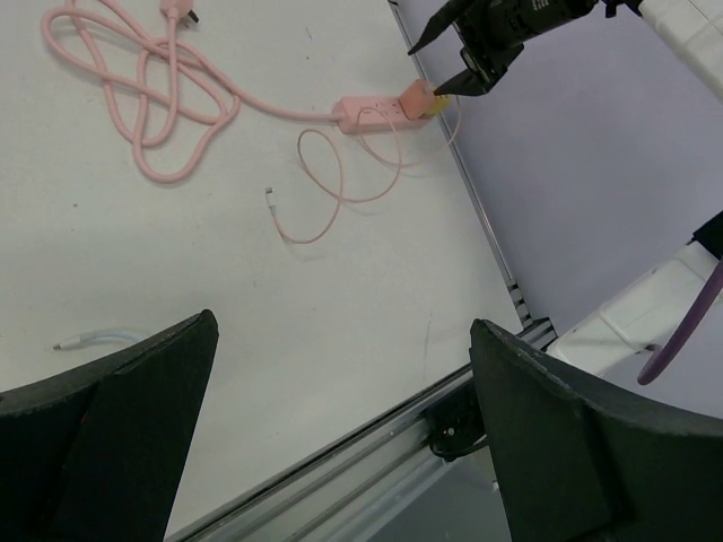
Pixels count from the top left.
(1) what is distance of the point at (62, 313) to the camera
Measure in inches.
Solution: Roughly 13.5 in.
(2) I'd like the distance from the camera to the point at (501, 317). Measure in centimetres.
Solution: I'd estimate 72.0 cm.
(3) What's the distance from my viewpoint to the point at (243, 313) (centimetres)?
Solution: I'd say 44.0 cm.
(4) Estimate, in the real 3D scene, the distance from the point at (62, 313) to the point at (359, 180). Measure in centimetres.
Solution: Straight line: 38.9 cm.
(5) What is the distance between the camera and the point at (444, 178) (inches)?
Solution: It's about 29.4 in away.
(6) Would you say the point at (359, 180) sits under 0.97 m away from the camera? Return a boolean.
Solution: true
